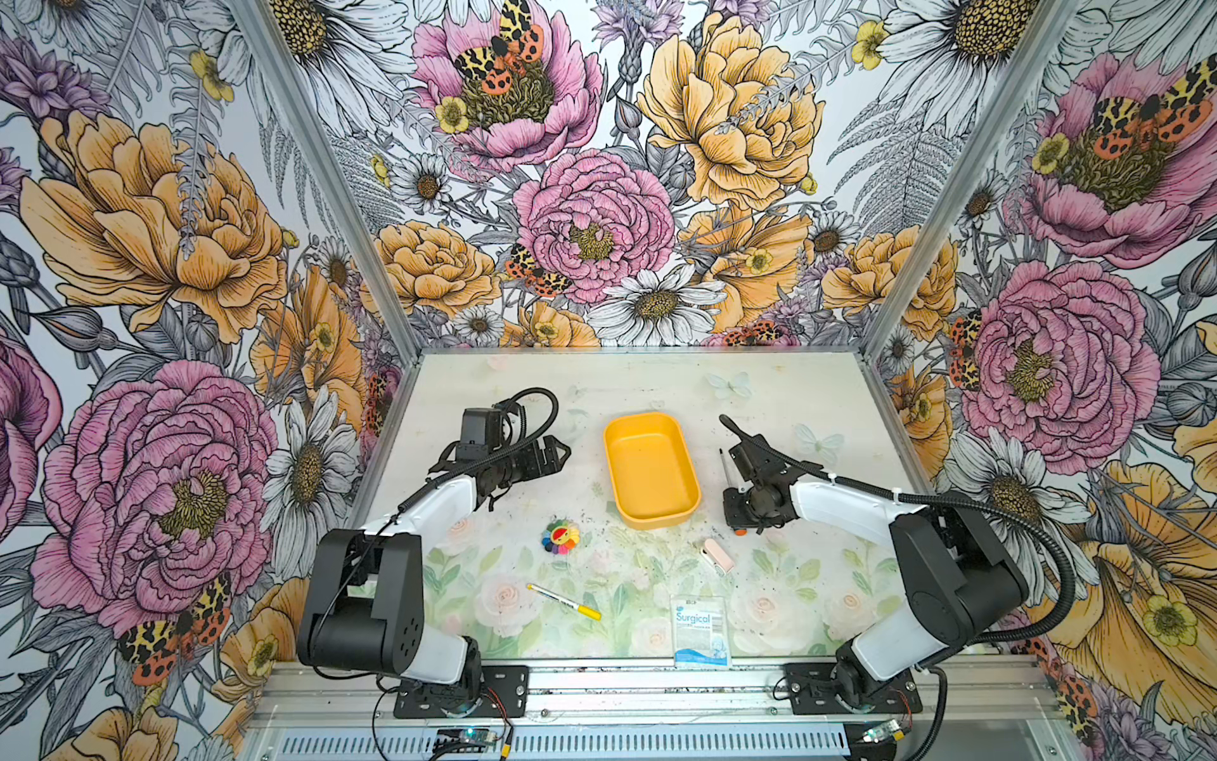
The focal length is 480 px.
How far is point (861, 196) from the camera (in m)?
0.970
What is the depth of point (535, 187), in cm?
95.5
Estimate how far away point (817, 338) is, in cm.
127.0
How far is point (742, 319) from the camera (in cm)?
121.5
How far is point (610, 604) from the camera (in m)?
0.840
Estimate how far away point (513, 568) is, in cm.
88.6
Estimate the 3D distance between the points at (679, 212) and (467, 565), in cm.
80.8
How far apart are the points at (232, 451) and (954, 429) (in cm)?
126.9
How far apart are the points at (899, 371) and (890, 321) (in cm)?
12.5
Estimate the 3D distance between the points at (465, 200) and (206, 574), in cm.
75.2
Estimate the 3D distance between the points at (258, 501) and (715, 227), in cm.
96.4
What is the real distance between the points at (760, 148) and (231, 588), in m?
1.126
